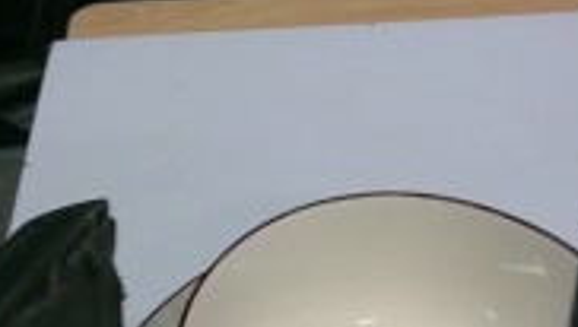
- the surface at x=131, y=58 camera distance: 0.414 meters
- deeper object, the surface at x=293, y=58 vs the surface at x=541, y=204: The surface at x=293, y=58
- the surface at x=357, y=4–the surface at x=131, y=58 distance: 0.176 meters
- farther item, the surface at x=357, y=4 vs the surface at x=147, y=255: The surface at x=357, y=4
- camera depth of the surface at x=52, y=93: 0.384 meters
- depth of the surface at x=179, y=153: 0.340 meters
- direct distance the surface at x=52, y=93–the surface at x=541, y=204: 0.262 meters
